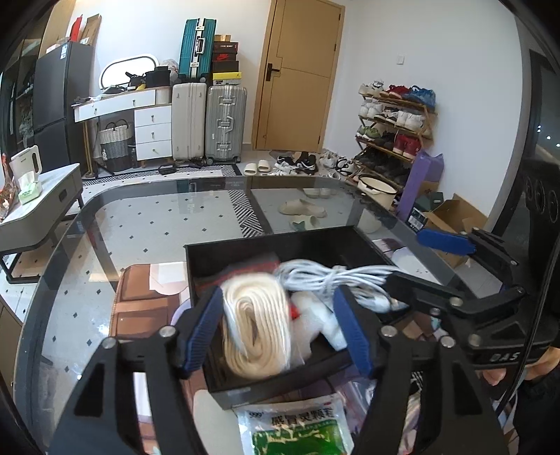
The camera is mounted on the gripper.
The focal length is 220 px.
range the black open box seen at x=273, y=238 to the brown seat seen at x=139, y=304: 16 cm
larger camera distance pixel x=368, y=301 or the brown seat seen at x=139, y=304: the brown seat seen at x=139, y=304
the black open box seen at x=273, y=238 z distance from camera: 19 cm
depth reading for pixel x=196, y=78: 137 cm
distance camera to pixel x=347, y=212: 43 cm
